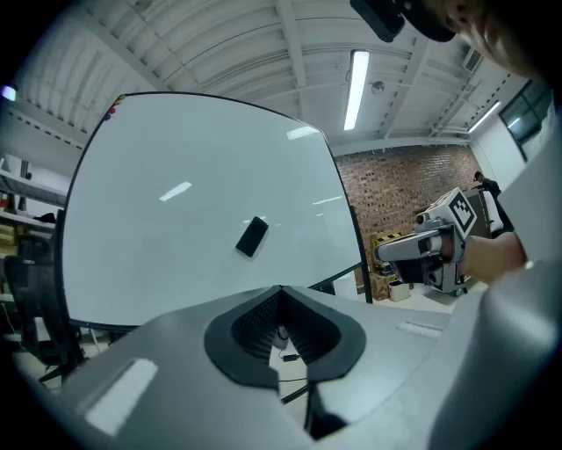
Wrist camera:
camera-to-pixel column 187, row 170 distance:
13.3 inches
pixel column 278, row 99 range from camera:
61.7 inches
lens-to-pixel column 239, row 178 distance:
16.5 inches
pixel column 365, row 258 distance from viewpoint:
25.2 inches
